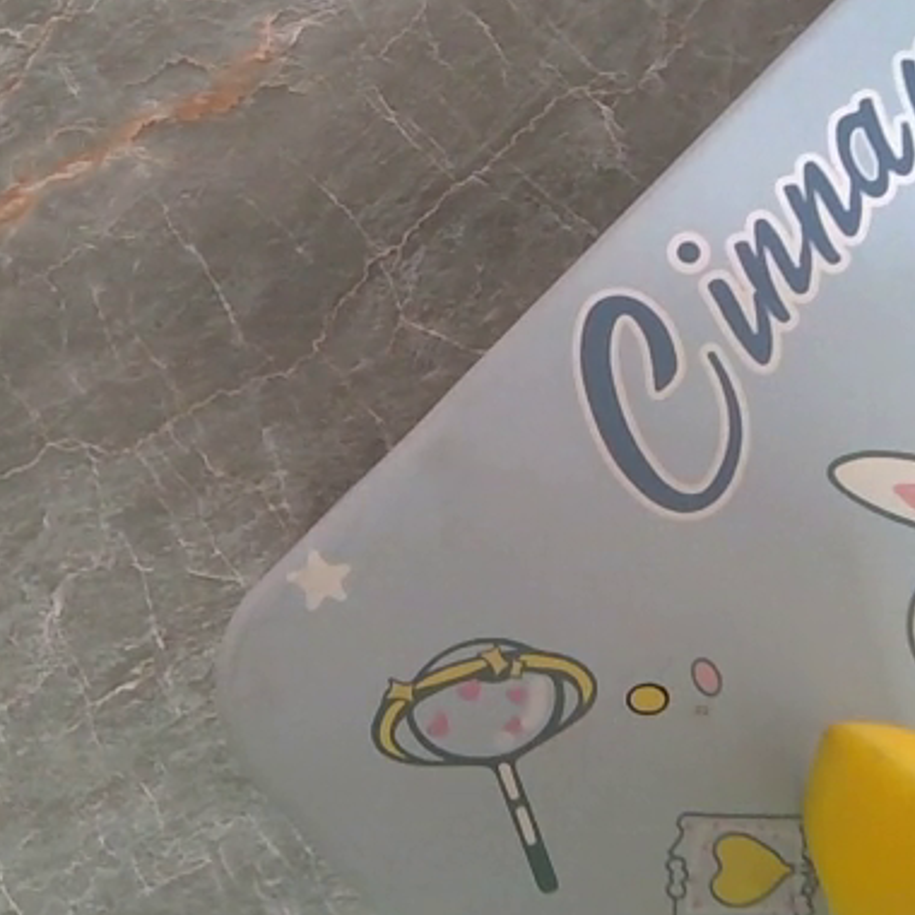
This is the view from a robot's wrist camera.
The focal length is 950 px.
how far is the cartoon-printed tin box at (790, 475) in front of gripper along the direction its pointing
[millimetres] approx. 19 mm
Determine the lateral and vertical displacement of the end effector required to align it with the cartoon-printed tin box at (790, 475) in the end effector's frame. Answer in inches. 1.8 in right, then 0.9 in up
